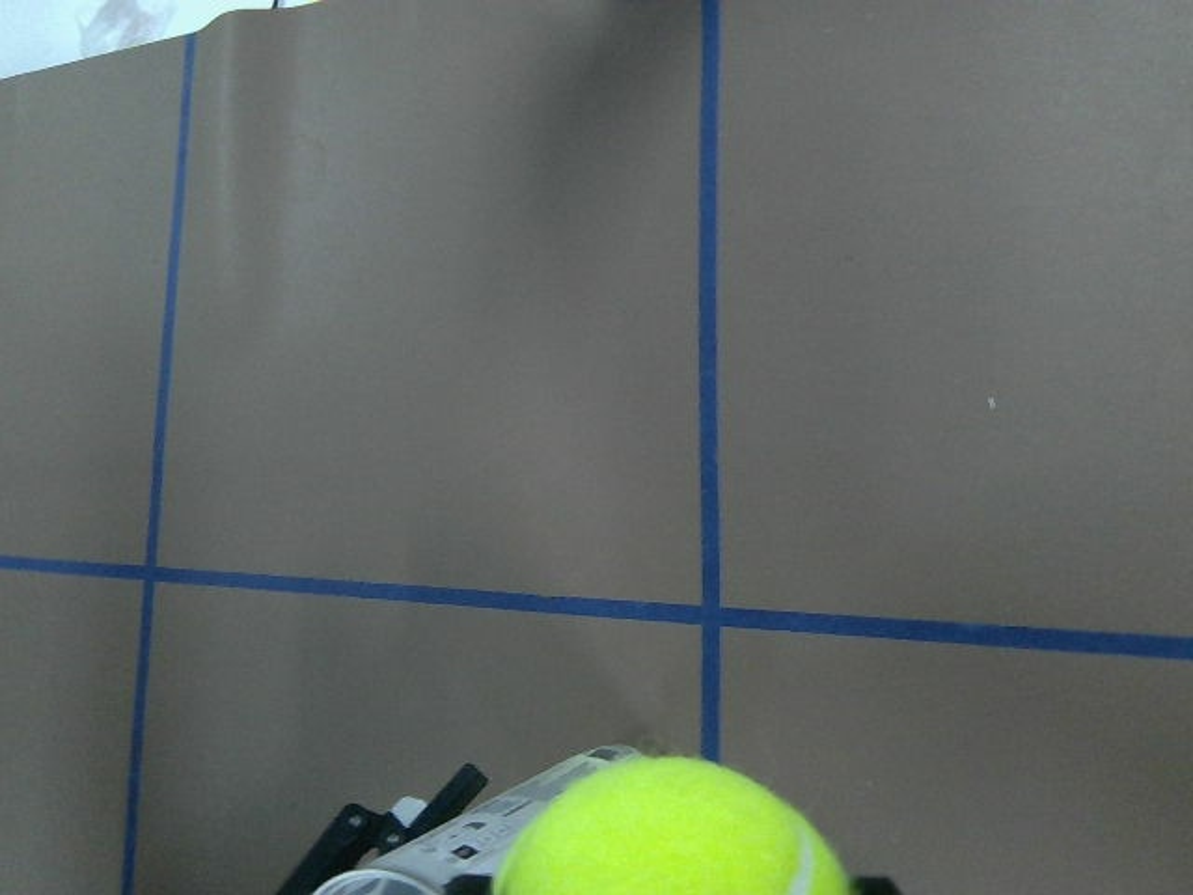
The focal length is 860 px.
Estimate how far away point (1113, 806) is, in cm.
37.5
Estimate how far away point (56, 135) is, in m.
0.686
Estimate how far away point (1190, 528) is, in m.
0.375
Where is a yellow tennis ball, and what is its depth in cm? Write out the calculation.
Position in the image: (647, 825)
Edges: (528, 826), (809, 826)
Apparent size = 809 - 528 = 281 px
Real size ≈ 5.3 cm
Depth = focal length · real size / apparent size = 860 · 5.3 / 281 = 16.2 cm
